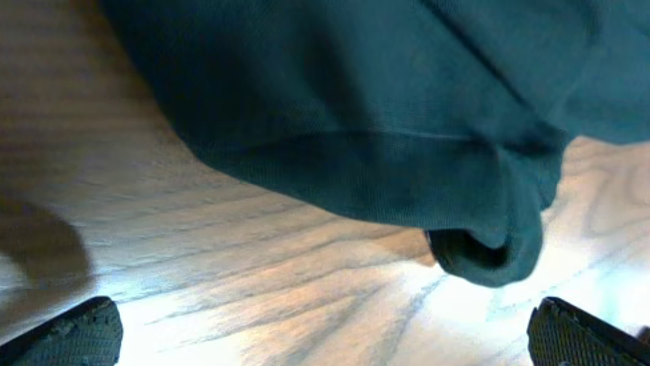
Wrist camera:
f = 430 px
Do you think the spot at (179,104) or the spot at (549,293) is closer to the camera?
Comparing how far the spot at (179,104) and the spot at (549,293) are from the camera, the nearer is the spot at (179,104).
What depth does the camera see the spot at (473,81) at in cm?
The spot at (473,81) appears at a camera distance of 18.1 cm.
What's the camera depth reading for the spot at (509,306) in cm?
The distance between the camera and the spot at (509,306) comes out to 26.1 cm.
Distance of the spot at (135,325) from the lens in cm?
The camera is separated from the spot at (135,325) by 11.4 cm.
